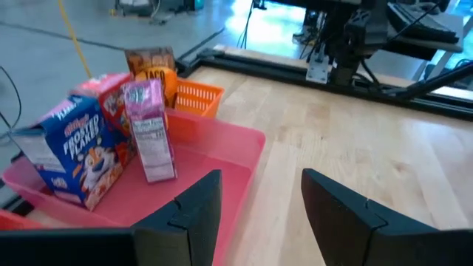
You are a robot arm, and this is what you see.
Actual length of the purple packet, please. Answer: 13.1 cm
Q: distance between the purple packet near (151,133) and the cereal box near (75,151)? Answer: 7.8 cm
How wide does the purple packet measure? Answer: 3.7 cm
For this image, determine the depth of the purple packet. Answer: 26.8 cm
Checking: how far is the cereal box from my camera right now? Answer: 24.9 cm
